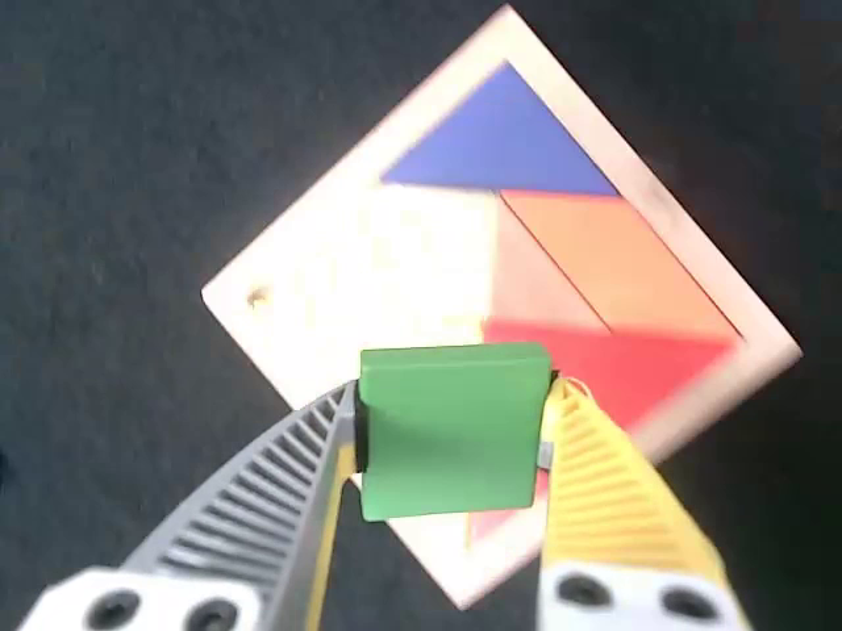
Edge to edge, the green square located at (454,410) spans 1.4 in.
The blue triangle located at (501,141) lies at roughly 6.4 in from the camera.
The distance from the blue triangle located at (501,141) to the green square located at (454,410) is 3.2 in.
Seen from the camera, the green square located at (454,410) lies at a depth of 4.7 in.
